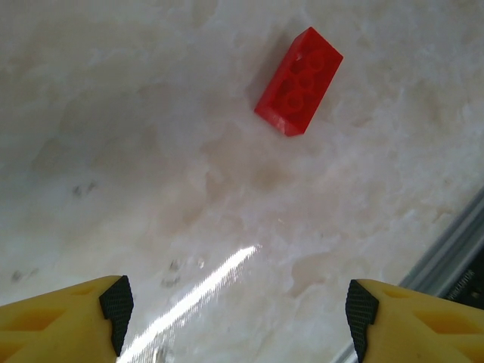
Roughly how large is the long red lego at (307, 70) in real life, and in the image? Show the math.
Physical span ≈ 6.6 cm
Edges: (275, 127), (325, 40)
Span in pixels = √((325 - 275)² + (127 - 40)²) = 100 px
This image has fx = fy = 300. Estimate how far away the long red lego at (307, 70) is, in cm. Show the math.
Depth = focal length · physical span / span in pixels = 300 · 6.6 / 100 = 19.8 cm
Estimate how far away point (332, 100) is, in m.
0.227
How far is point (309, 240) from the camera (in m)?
0.222
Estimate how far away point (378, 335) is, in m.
0.075
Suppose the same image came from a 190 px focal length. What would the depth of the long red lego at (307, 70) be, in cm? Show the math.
Depth = focal length · physical span / span in pixels = 190 · 6.6 / 100 = 12.5 cm
